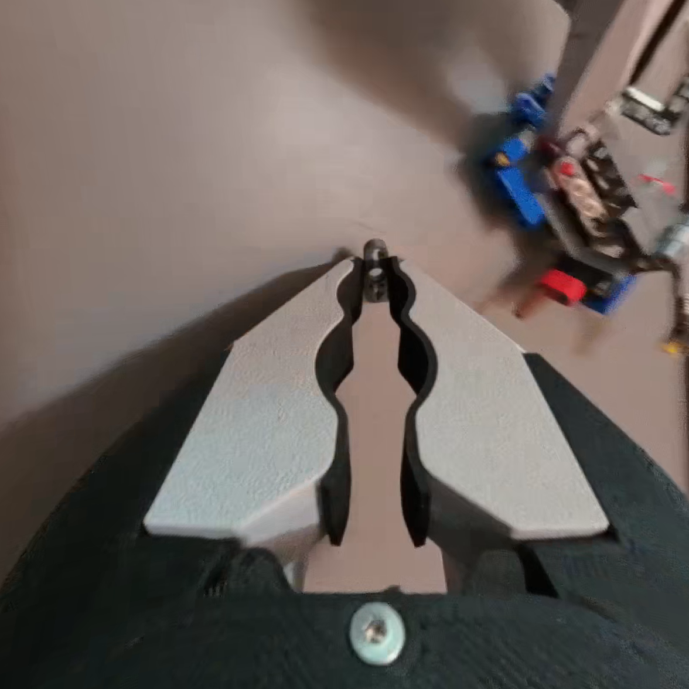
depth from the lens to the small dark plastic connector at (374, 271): 14.5 cm
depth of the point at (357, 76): 14.6 cm
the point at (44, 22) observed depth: 11.7 cm
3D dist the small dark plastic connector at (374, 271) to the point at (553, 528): 9.5 cm
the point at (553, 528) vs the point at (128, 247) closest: The point at (553, 528)
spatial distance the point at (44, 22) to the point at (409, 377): 12.7 cm
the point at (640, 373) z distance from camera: 22.3 cm
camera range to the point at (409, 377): 11.0 cm
